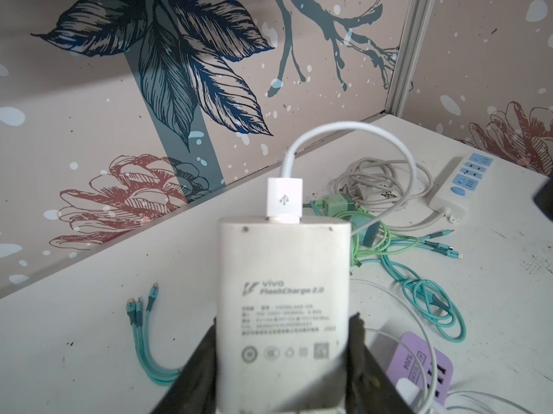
Q1. Say how far the white charger plug @ (283, 279) is from the worktop @ (524, 304). I need it in meters. Return JSON.
A1. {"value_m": 0.392}

Q2. Say how far the surface at (289, 13) is from the surface at (479, 84). I need it in meters. Return JSON.
A2. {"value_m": 0.466}

Q3. Say how far the surface at (267, 45) is from the surface at (207, 29). I need it in meters. Return JSON.
A3. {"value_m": 0.116}

Q4. Say how far the surface at (130, 93) is from the surface at (160, 205). I need it in meters. Return JSON.
A4. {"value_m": 0.194}

